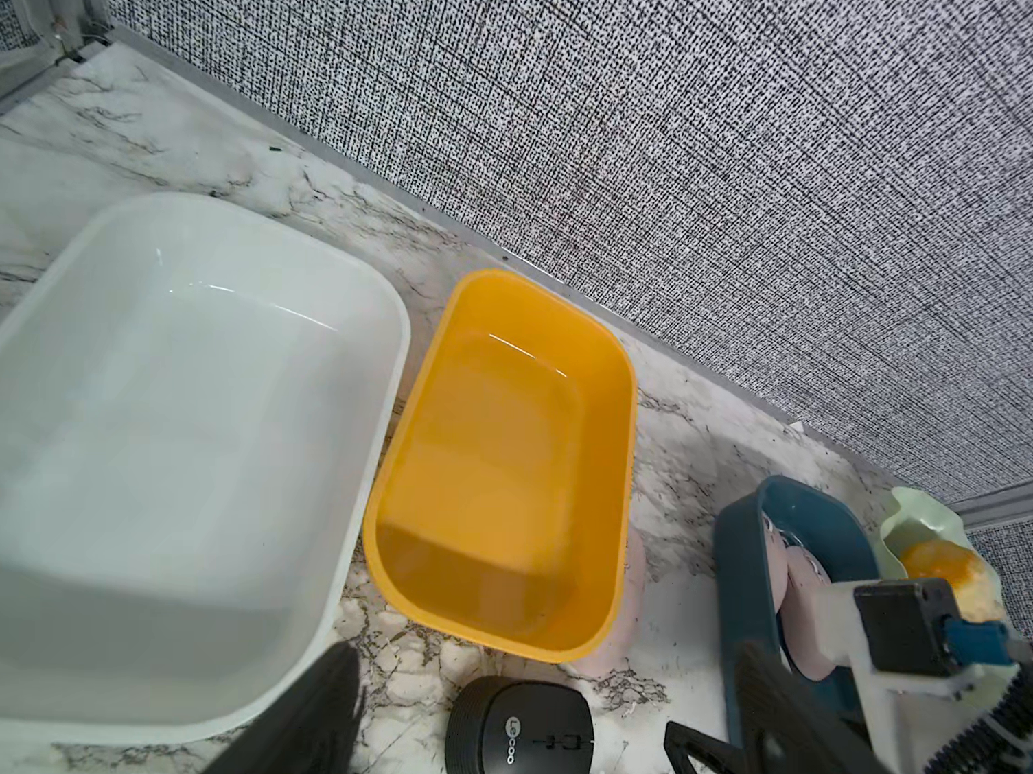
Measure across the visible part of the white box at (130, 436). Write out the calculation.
Physical span: about 24.7 cm
Edges: (46, 742), (197, 195)
Span in pixels = sqrt((197 - 46)^2 + (742 - 195)^2) = 567 px
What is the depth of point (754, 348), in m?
0.54
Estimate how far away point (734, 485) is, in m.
0.48
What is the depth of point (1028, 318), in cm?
45.8
